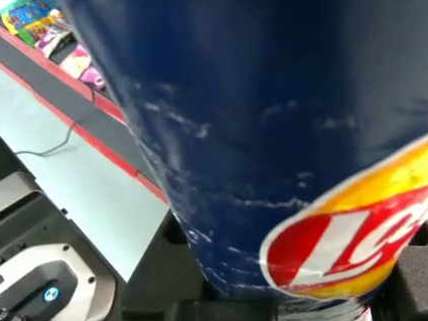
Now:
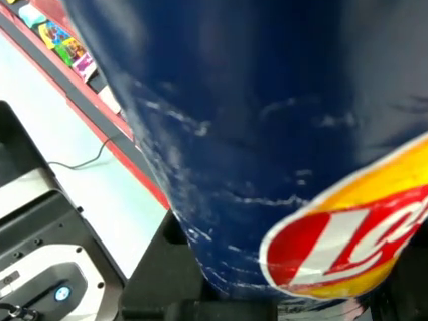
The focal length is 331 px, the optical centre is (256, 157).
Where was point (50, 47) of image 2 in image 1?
[13, 33]
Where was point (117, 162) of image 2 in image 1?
[88, 145]
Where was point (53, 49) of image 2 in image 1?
[16, 34]
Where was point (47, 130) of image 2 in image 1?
[16, 123]
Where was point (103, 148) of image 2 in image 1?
[70, 132]
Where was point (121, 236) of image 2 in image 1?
[90, 208]
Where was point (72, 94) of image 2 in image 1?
[38, 88]
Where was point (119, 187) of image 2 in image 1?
[87, 166]
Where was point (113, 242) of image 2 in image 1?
[83, 214]
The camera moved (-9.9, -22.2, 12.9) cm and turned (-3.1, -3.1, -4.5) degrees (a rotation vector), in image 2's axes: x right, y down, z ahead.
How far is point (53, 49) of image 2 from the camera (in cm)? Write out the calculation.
Match in image 1: (16, 34)
Lens distortion: small
Corrected for the turn = (16, 34) rotated by (3.1, 3.1, 4.5) degrees = (48, 0)
Parallax in y = 0 - 49 = -49 px
Pixels from centre = 0 - 157 = -157 px
Depth = (focal length * move down - pixels from centre * move ahead) / parallax = (331 * (-22.2) - (-157) * 12.9) / (-49) = (-7348.2 - (-2025.3)) / (-49) = -5322.9 / (-49) = 108.6 cm
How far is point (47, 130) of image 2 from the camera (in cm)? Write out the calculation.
Match in image 1: (16, 123)
Lens distortion: small
Corrected for the turn = (16, 123) rotated by (3.1, 3.1, 4.5) degrees = (44, 89)
Parallax in y = 89 - 130 = -41 px
Pixels from centre = 89 - 157 = -68 px
Depth = (focal length * move down - pixels from centre * move ahead) / parallax = (331 * (-22.2) - (-68) * 12.9) / (-41) = (-7348.2 - (-877.2)) / (-41) = -6471 / (-41) = 157.8 cm
